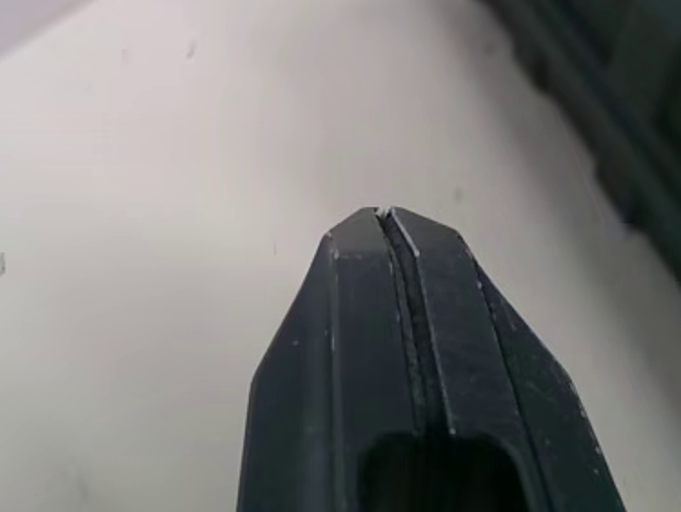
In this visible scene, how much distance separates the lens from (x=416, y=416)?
0.062 metres

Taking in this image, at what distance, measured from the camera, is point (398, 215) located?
8.5 centimetres

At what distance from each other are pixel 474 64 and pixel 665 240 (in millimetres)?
74

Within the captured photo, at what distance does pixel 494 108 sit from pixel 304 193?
2.23 inches

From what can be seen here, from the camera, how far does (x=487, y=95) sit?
18.5 cm

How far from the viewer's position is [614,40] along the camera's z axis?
15.0cm

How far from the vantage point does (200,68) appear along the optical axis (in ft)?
0.638

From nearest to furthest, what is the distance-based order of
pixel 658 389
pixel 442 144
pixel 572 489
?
pixel 572 489 < pixel 658 389 < pixel 442 144

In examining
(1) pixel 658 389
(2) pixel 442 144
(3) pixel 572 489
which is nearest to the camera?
(3) pixel 572 489

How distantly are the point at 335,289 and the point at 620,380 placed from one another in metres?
0.086

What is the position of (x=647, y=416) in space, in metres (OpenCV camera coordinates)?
(0.055, 0.029, 0.132)

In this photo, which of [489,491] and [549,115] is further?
[549,115]

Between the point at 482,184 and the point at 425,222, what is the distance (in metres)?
0.087

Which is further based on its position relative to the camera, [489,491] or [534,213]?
[534,213]

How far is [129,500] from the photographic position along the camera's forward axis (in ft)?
0.400

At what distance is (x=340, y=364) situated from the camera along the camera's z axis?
64 mm

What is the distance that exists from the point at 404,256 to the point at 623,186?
0.098 metres

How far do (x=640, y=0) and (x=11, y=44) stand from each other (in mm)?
178

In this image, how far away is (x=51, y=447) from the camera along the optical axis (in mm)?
129

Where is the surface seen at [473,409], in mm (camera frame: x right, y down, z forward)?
(11, 13, 62)

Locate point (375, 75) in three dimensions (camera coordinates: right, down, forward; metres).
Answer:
(0.009, -0.048, 0.189)

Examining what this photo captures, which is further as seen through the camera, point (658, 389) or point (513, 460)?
point (658, 389)

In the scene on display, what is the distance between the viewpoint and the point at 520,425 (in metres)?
0.063
